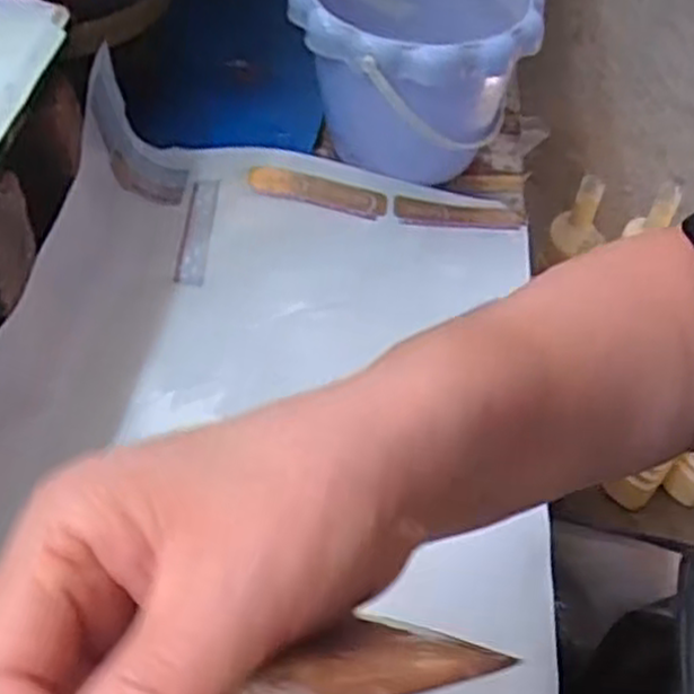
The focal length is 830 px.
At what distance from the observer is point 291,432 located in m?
0.189

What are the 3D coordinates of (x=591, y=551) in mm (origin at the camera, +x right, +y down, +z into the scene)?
(155, 130, 499)

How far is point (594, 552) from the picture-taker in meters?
0.499

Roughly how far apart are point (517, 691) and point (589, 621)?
124mm

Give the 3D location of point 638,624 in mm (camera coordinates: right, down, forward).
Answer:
(147, 140, 392)

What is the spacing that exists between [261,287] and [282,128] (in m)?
0.146

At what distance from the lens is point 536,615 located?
0.374 meters

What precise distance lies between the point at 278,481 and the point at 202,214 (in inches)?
16.08

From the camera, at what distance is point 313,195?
0.577 m

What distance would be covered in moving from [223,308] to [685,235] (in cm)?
29.4

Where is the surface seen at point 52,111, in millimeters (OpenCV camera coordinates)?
(-146, -113, 456)

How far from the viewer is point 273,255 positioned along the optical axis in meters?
0.552

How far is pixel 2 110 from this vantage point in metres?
0.409

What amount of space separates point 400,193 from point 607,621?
1.036ft

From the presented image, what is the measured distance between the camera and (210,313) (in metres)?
0.543

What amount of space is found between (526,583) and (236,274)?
270 millimetres

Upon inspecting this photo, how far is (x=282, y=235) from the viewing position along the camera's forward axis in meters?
0.557

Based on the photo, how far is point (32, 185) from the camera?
45.5 centimetres
